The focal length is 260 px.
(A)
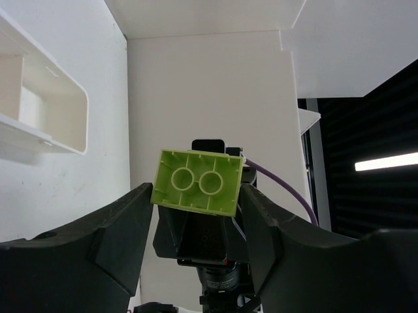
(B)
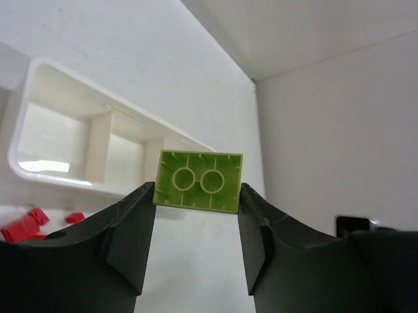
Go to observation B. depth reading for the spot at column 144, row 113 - 1 ft
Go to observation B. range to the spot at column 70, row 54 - 1 ft
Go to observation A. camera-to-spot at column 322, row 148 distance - 12 ft
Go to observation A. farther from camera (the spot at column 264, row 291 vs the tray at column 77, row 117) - the tray at column 77, row 117
